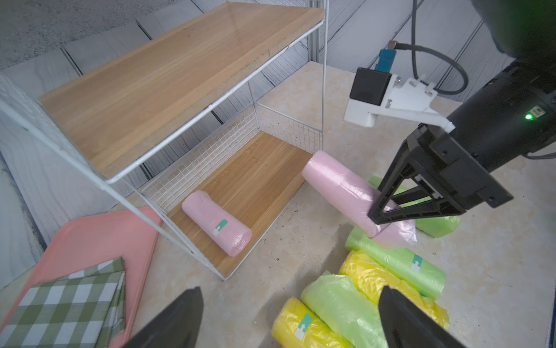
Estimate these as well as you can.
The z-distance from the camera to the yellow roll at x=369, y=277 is 258 mm.
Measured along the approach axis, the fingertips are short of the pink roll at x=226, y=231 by 180 mm.
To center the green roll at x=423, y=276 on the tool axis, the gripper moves 181 mm right and 126 mm down.
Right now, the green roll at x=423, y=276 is 248 mm from the gripper tips.
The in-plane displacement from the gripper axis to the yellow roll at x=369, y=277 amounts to 112 mm right and 131 mm down.
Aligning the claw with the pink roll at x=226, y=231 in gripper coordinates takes 91 mm left and 112 mm down.
